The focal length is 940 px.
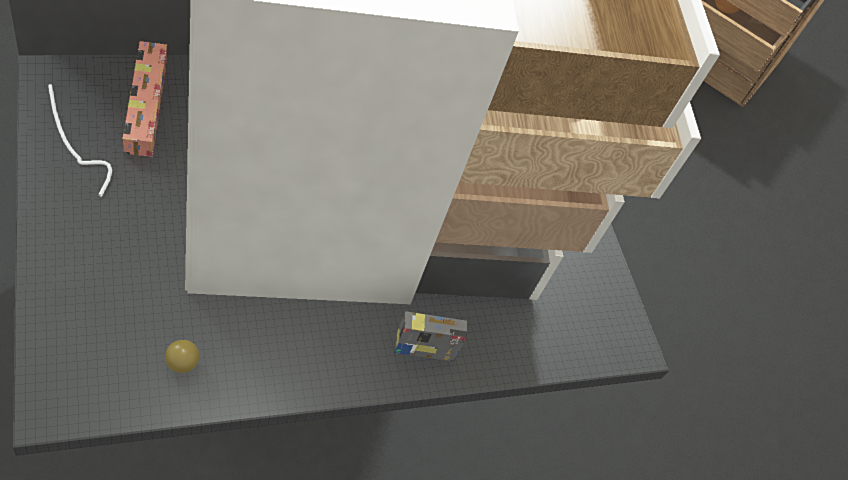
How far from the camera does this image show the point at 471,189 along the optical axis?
1.332m

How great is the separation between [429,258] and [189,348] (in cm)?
34.2

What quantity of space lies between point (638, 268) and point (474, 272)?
1.242 m

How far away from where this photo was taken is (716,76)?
2.918 metres

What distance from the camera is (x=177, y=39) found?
1.640m

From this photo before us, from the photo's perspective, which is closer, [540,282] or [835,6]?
[540,282]

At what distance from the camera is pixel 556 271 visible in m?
1.465

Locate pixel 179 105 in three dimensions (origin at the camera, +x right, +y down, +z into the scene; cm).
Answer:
(-38.8, -21.3, 149.1)

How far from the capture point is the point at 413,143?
107.4cm

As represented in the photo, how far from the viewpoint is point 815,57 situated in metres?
3.165

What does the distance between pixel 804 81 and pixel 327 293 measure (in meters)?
2.306

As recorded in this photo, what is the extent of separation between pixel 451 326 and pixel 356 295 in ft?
0.499

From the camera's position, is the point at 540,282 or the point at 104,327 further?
the point at 540,282

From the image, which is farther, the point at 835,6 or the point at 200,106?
the point at 835,6

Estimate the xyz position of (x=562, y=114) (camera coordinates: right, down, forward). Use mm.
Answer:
(158, -143, 1072)

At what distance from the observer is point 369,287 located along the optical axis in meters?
1.326

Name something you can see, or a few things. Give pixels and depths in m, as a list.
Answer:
- ball [182,356]: 1.206 m

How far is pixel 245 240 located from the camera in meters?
1.209
